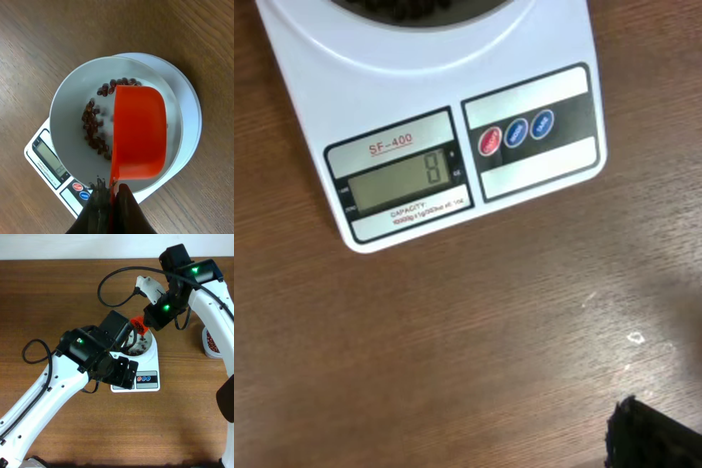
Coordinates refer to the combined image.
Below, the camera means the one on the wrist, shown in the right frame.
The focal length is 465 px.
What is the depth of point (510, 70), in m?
0.230
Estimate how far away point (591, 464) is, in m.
0.326
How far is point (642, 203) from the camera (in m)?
0.280
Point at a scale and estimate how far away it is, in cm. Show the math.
Pixel: (428, 86)
Edge pixels: (303, 130), (591, 33)
Apparent size = √((591 − 303)² + (130 − 33)²) = 304 px
Physical size ≈ 15.2 cm
Depth = focal length × physical size ÷ apparent size = 465 × 15.2 ÷ 304 = 23.2 cm
